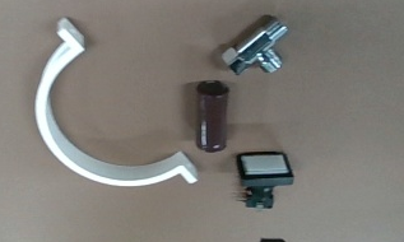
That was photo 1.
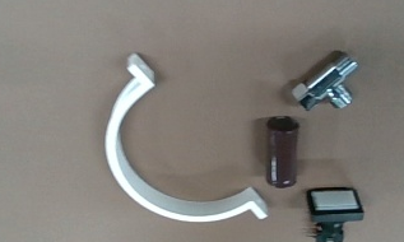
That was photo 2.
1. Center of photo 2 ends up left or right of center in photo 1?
Left.
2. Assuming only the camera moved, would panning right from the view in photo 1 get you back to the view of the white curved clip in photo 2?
No.
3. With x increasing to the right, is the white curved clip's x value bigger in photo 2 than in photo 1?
Yes.
